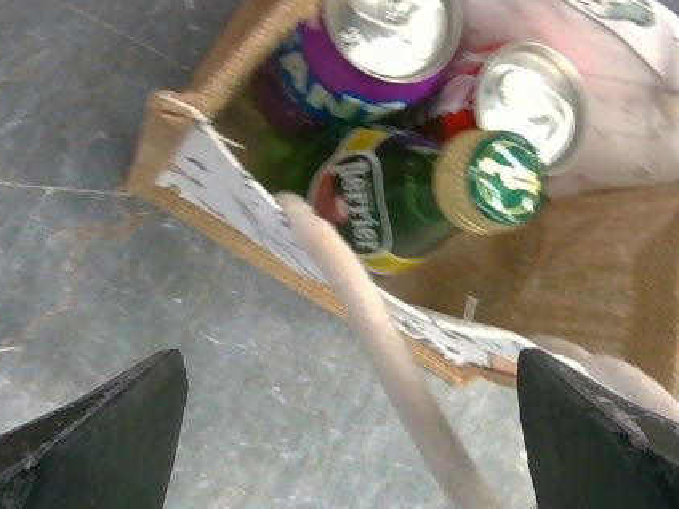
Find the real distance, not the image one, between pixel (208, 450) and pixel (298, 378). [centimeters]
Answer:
Around 5.9cm
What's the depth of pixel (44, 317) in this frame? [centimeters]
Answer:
Around 29.9cm
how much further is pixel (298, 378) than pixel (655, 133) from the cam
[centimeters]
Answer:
Around 6.2cm
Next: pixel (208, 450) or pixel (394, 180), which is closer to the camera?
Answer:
Pixel (394, 180)
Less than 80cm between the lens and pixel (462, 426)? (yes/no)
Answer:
Yes
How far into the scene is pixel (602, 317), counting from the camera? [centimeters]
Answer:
Around 26.1cm
